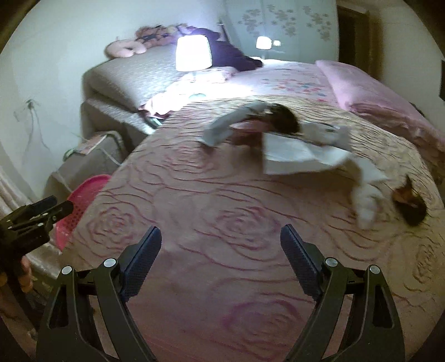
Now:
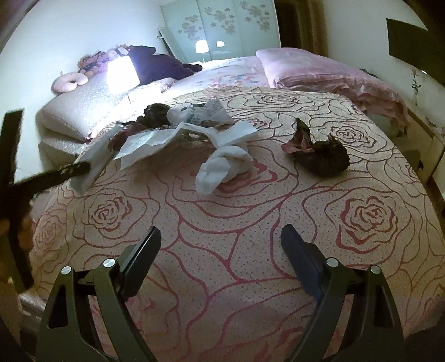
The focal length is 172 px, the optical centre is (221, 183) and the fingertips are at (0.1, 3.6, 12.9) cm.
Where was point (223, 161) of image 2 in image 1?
[373, 201]
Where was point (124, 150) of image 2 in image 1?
[275, 152]
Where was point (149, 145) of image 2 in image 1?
[319, 162]
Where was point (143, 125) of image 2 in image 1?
[272, 125]
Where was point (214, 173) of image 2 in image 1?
[369, 211]
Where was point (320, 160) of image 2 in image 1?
[415, 212]
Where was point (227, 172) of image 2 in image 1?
[374, 211]
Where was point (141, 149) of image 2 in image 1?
[308, 163]
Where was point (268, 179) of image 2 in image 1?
[385, 220]
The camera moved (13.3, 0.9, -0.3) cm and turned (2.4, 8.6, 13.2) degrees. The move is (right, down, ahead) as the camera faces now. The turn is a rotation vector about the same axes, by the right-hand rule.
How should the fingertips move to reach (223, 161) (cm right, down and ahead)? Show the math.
Match in image 1: (373, 201)
Lens distortion: too large to triangulate
Depth ≈ 14.5 cm
Right of the camera = (x − centre x) × depth / focal length = (223 − 221) × 14.5 / 172 = 0.2 cm
Down from the camera = (y − centre y) × depth / focal length = (161 − 183) × 14.5 / 172 = -1.9 cm
From the fingertips = (right, down, depth) − fingertips = (0.2, -1.9, 14.5) − (0.1, 3.6, 12.9) = (0.1, -5.5, 1.6) cm
Between the fingers? no
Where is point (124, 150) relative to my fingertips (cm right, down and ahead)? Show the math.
Match in image 1: (275, 152)
Lens distortion: too large to triangulate
Depth ≈ 17.2 cm
Right of the camera ≈ -11.0 cm
Down from the camera ≈ -3.8 cm
From the fingertips = (right, down, depth) − fingertips = (-11.0, -3.8, 17.2) − (0.1, 3.6, 12.9) = (-11.1, -7.4, 4.3) cm
Between the fingers? no
